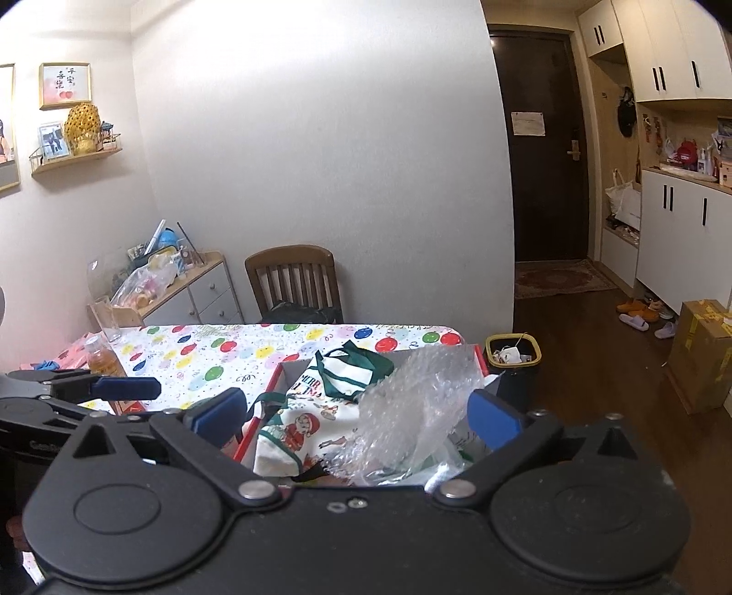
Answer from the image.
Could you estimate how far the spot at pixel (547, 253) is from the camera?
107.1 inches

Is the spot at pixel (457, 39) or the spot at pixel (207, 79) the nearer one?
the spot at pixel (457, 39)

How far away does the spot at pixel (476, 177) sit from the point where this was shot?
46.8 inches

Find the depth of the spot at pixel (288, 97).
45.8 inches

Quick one: the spot at pixel (126, 361) nearer the lens than the spot at pixel (119, 89)? Write 1 for yes and 0 for no.
1

How long would a straight line from the spot at pixel (457, 39) to the spot at pixel (547, 253) be?
89.8 inches

